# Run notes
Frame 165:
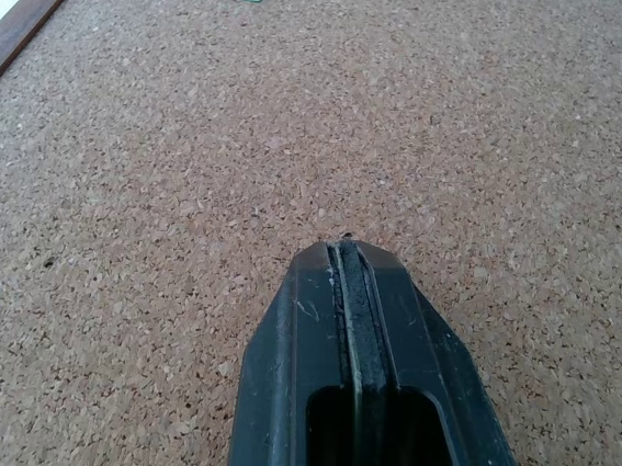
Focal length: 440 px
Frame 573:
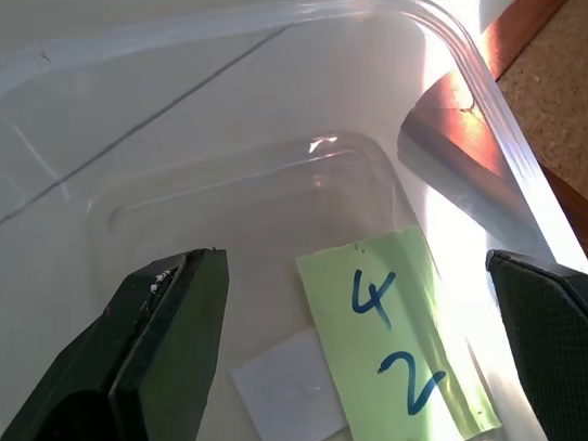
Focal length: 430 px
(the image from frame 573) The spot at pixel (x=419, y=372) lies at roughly 0.15 m from the camera.
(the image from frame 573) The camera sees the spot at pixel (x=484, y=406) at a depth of 0.15 m.
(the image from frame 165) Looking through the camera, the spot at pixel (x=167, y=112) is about 0.14 m away.
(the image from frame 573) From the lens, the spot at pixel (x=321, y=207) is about 0.18 m away.
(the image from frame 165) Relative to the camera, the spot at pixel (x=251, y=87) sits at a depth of 0.15 m.
